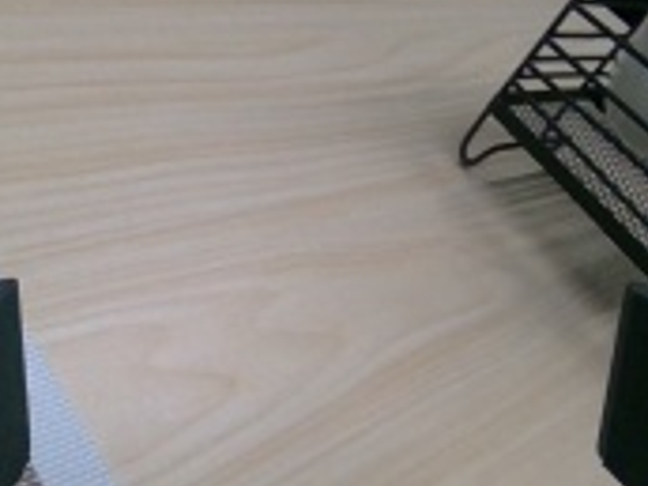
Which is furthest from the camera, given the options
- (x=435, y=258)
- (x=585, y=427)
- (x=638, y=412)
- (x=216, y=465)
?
(x=435, y=258)

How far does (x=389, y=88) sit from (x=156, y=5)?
0.350 feet

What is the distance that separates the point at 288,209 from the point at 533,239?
10.9 cm

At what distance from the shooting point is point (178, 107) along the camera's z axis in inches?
11.26

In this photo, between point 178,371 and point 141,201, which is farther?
point 141,201

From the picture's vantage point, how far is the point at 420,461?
8.74 inches

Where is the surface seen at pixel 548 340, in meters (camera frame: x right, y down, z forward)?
(0.076, 0.034, 0.286)

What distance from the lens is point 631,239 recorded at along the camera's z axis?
0.996ft

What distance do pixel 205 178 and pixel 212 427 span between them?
0.310ft

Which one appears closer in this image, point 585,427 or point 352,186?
point 585,427

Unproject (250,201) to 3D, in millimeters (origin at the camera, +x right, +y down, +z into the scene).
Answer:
(-24, -13, 267)

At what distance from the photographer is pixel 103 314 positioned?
8.17 inches

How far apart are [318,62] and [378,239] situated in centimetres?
10.6

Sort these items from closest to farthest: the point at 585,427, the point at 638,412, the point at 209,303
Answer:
the point at 638,412
the point at 209,303
the point at 585,427

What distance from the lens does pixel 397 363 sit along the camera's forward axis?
245mm

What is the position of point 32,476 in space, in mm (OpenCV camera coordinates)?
(-62, 50, 168)

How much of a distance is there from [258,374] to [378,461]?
39mm

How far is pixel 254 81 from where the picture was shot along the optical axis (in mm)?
320

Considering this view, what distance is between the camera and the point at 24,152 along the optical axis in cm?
23.7

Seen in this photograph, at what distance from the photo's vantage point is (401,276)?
27.5 cm

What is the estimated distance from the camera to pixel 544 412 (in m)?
0.259

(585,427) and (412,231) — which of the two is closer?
(585,427)

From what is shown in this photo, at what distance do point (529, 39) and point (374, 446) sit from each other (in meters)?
0.326
